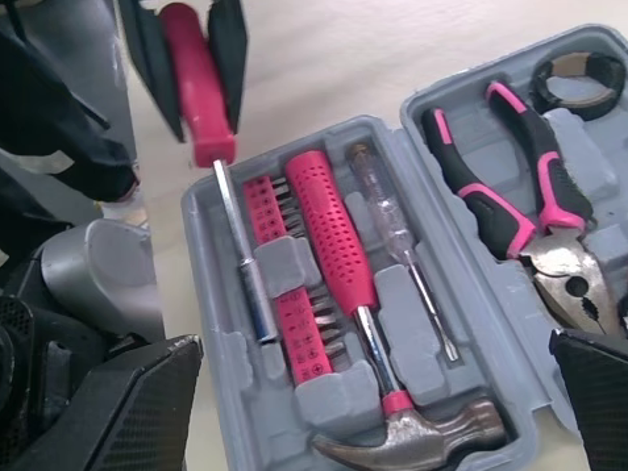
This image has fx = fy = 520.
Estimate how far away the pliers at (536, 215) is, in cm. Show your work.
True span ≈ 4.9 cm
Edges: (485, 244), (581, 192)
Span in pixels = sqrt((581 - 485)^2 + (244 - 192)^2) = 109 px
Distance from the camera = focal length * true span / span in pixels = 520 * 4.9 / 109 = 23.4 cm
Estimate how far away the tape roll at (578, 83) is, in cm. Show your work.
True span ≈ 4.3 cm
Edges: (533, 76), (622, 91)
Span in pixels = sqrt((622 - 533)^2 + (91 - 76)^2) = 90 px
Distance from the camera = focal length * true span / span in pixels = 520 * 4.3 / 90 = 24.8 cm
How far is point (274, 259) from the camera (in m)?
0.257
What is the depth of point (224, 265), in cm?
27.3
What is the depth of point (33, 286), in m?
0.356
